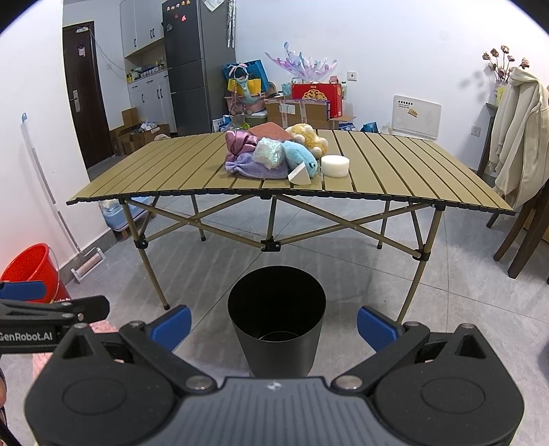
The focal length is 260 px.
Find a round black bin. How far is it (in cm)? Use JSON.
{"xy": [277, 305], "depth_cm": 70.7}
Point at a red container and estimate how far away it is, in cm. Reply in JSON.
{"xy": [321, 92], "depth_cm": 168.5}
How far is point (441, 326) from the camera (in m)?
0.735
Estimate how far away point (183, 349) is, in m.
0.746
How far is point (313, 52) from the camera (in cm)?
184.1
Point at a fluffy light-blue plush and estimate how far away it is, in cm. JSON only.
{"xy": [296, 154], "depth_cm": 45.8}
